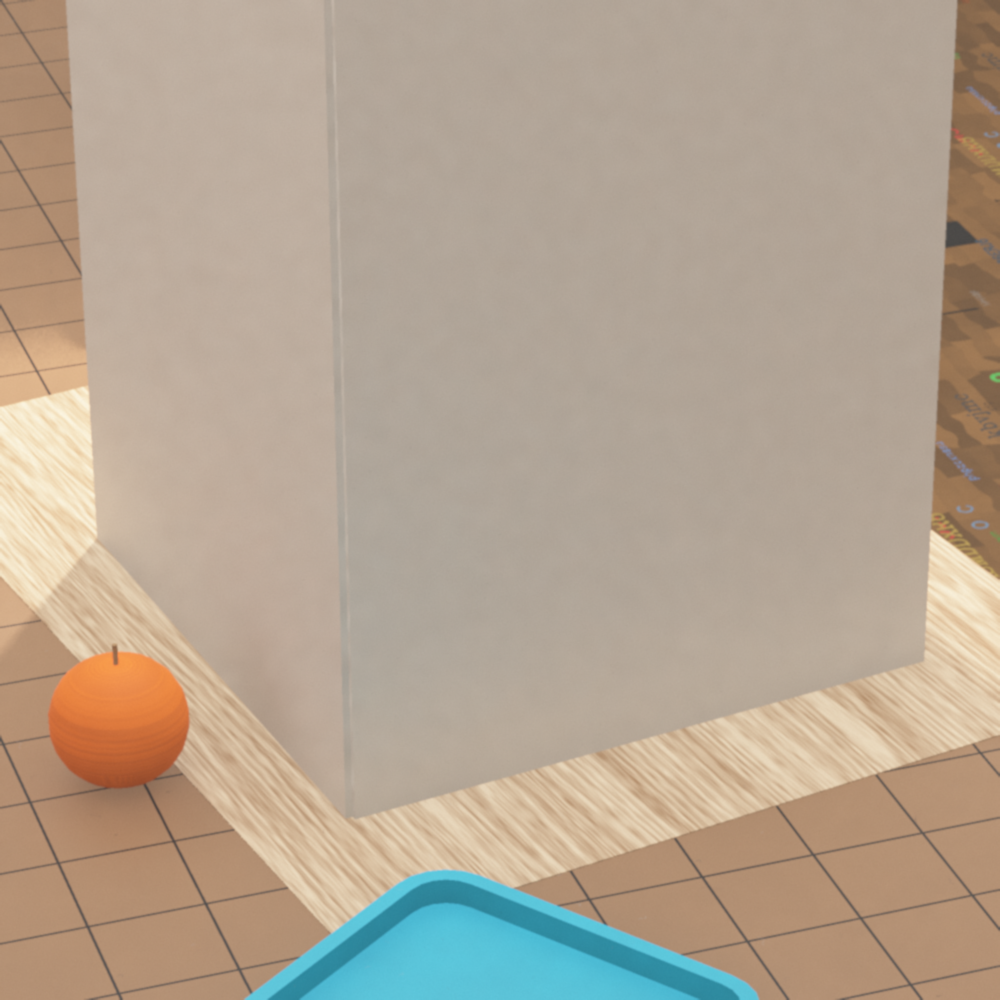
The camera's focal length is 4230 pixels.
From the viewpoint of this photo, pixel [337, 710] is 6ft away.
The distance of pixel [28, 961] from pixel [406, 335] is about 1ft.
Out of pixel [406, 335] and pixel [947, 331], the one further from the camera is pixel [947, 331].
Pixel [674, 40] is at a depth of 6ft.
